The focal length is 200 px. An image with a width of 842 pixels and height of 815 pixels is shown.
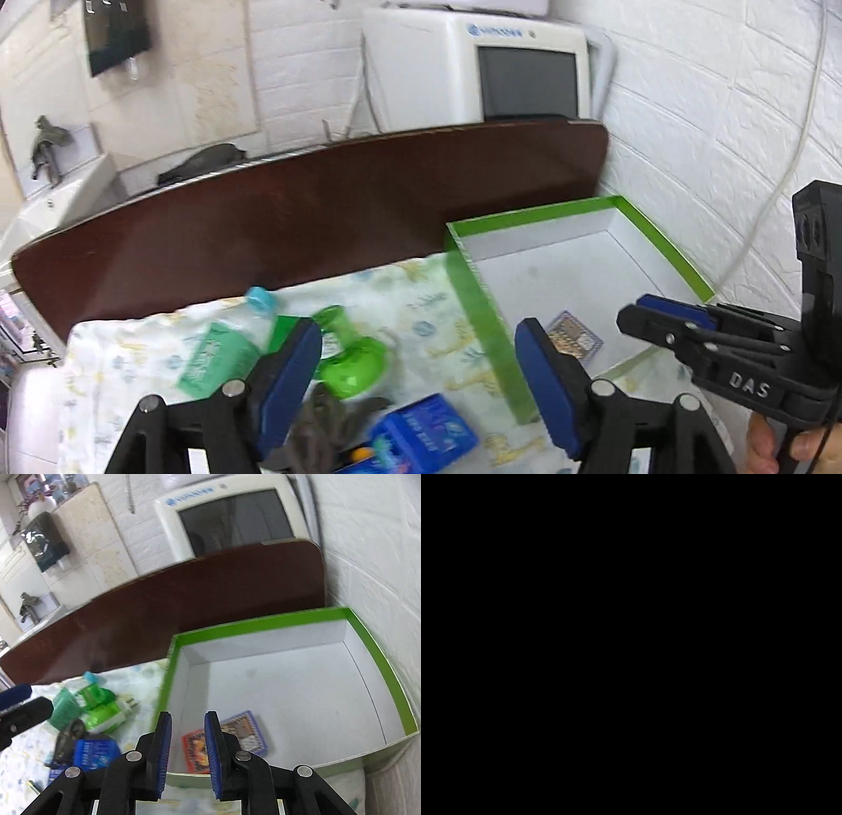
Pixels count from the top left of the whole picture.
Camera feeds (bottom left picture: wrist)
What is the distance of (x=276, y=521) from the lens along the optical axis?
10.19 inches

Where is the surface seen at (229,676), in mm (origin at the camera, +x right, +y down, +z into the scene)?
(29, 49, 305)

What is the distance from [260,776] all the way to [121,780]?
5.3cm

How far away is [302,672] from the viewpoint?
272mm

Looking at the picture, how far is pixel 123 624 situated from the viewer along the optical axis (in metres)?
0.31

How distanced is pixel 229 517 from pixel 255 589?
116mm

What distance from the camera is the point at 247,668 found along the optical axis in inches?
12.08

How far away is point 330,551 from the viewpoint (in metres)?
0.25

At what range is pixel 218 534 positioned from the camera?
27.3 centimetres

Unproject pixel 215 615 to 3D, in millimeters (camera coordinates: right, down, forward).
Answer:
(9, -43, 302)

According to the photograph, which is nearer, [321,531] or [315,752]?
[315,752]

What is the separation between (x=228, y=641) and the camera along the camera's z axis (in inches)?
12.15

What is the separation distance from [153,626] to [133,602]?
5.0cm

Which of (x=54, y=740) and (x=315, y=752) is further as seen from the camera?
(x=54, y=740)

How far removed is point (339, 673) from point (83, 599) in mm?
998

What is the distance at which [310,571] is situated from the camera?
0.26 m

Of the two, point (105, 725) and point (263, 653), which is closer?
point (105, 725)
